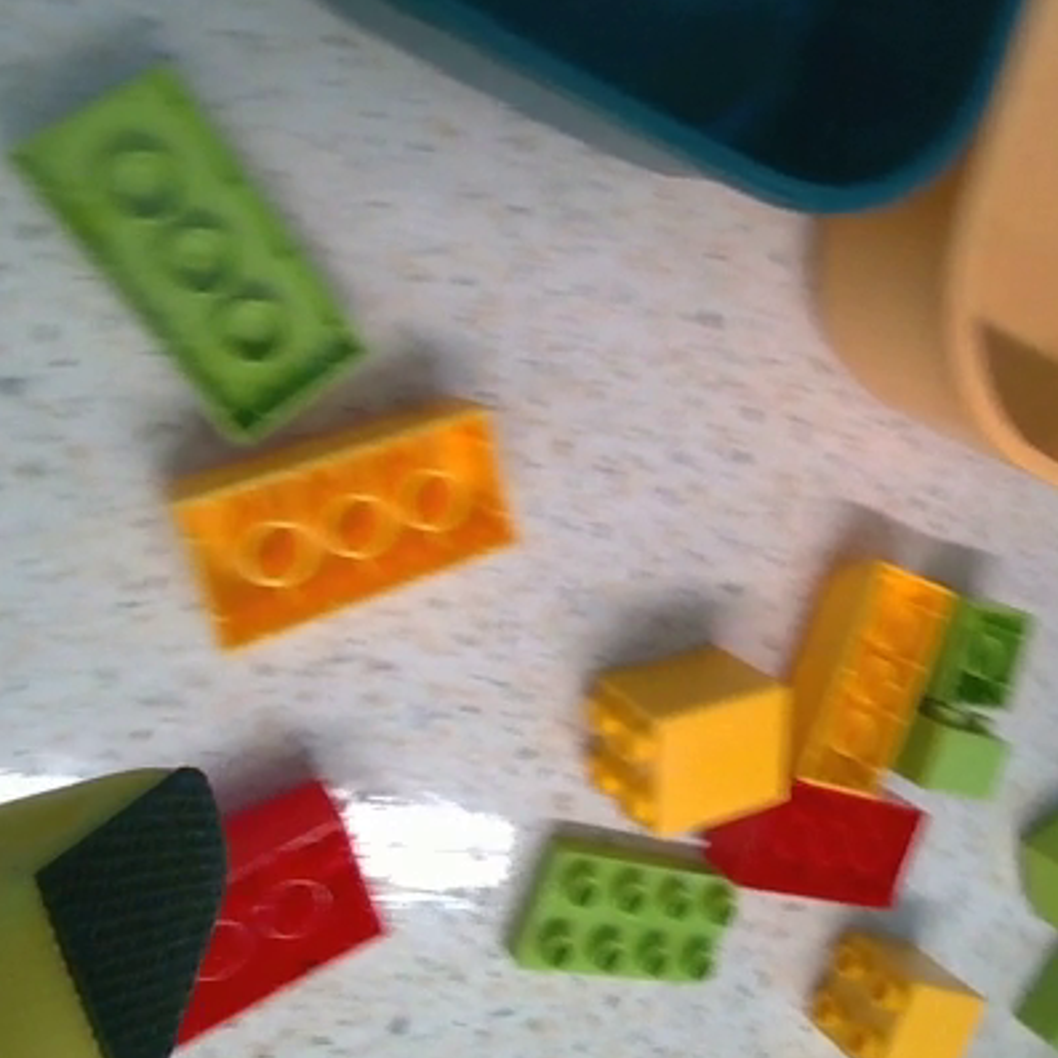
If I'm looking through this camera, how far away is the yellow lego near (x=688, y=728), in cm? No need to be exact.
25
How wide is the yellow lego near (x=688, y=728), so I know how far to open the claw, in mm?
49
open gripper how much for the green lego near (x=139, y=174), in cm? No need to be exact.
3
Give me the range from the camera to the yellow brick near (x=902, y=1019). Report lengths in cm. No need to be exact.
31
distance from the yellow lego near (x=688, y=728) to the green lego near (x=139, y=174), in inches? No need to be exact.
6
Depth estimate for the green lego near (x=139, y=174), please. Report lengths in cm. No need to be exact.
19
